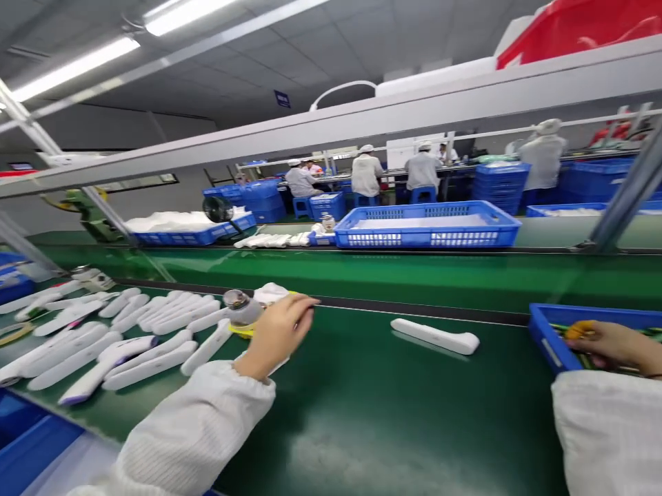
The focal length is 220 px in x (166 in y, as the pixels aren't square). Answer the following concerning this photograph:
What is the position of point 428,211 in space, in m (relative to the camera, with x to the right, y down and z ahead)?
(0.307, -0.152, 0.663)

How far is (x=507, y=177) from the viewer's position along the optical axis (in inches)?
36.06

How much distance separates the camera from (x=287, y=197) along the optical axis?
1.442m

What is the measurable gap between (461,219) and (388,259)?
0.292 metres

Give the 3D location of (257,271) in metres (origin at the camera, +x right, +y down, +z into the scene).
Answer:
(-0.227, 0.098, 0.684)

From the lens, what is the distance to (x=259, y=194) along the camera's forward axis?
132.7 cm

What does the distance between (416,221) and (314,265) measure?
37.6 centimetres

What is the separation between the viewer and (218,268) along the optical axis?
72.2 centimetres

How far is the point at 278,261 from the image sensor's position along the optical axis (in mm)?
660

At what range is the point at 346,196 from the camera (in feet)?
4.629

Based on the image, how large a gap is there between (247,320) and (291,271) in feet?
0.973

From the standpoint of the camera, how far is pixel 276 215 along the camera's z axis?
55.14 inches

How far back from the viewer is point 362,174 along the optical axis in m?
1.290

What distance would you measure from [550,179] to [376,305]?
1.018 metres

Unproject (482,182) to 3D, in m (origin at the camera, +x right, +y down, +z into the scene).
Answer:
(0.713, -0.407, 0.983)

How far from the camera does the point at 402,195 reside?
1.458 metres
